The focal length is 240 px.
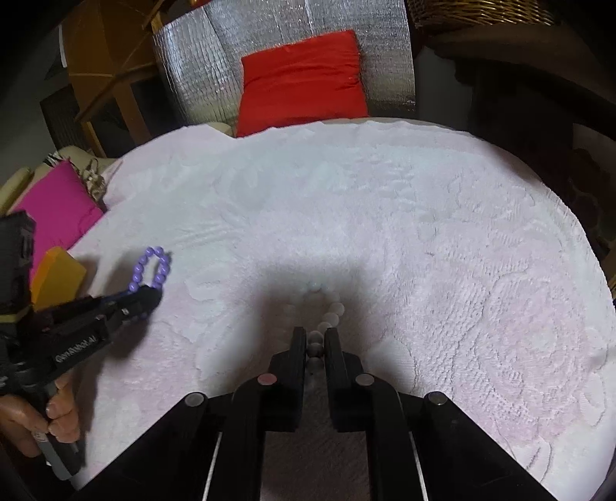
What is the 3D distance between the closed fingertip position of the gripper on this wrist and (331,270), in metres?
0.055

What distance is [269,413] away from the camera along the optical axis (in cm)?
6.7

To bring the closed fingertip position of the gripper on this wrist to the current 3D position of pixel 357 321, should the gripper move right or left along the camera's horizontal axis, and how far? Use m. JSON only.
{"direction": "right", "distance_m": 0.027}

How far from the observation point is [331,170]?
0.263m

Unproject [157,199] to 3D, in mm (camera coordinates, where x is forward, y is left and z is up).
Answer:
(348, 281, 131)

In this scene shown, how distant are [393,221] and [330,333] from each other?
0.121 m

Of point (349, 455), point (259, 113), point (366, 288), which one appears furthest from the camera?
point (259, 113)

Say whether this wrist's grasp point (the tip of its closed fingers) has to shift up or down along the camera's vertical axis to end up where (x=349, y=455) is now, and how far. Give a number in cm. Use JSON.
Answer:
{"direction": "down", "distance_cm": 5.6}

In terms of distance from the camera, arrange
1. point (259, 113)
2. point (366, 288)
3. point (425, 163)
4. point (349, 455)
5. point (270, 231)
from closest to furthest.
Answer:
point (349, 455) < point (366, 288) < point (270, 231) < point (425, 163) < point (259, 113)

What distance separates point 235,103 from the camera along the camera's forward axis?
29.95 inches

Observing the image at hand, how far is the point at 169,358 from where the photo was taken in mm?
140

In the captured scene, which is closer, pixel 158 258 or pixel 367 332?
pixel 367 332

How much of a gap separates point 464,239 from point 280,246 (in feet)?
0.501

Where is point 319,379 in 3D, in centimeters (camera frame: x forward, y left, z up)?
(12.0, -0.4, -5.9)

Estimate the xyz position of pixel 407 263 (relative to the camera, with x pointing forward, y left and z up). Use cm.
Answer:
(16.0, -6.9, 0.6)

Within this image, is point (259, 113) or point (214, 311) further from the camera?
point (259, 113)

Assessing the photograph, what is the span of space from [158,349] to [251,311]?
0.084 metres

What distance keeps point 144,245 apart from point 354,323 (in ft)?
0.886

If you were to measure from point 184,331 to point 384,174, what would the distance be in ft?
0.821

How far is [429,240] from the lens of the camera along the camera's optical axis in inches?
6.64

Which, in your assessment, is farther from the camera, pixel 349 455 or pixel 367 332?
pixel 367 332

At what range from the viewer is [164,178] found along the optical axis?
41.7 centimetres

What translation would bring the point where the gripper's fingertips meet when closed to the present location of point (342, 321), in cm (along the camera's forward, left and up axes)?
(1.3, -1.8, 0.5)

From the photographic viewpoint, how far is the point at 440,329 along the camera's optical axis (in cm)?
12.5

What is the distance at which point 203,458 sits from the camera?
48 mm

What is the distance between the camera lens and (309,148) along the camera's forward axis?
0.326 meters

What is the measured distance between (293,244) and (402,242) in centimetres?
8.7
